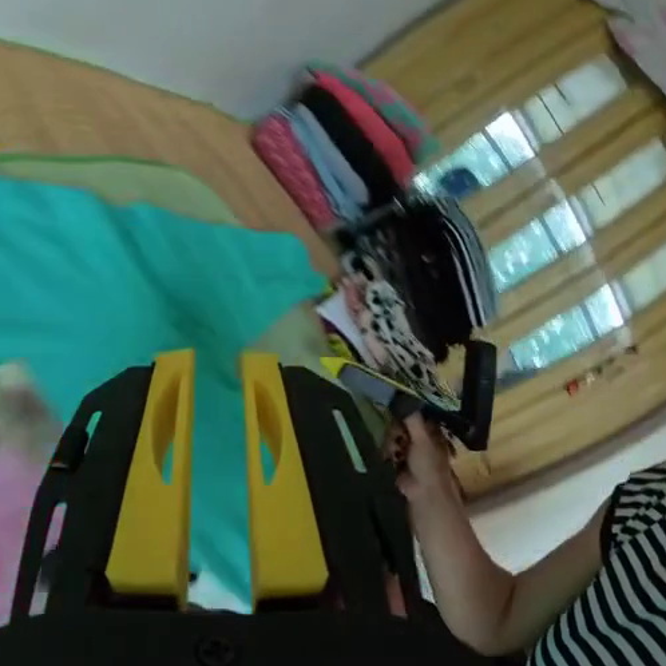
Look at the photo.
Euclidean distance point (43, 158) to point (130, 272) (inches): 7.1
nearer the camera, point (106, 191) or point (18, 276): point (18, 276)
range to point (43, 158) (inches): 12.0
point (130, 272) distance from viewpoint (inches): 12.8
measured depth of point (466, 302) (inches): 42.7
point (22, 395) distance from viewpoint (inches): 7.2
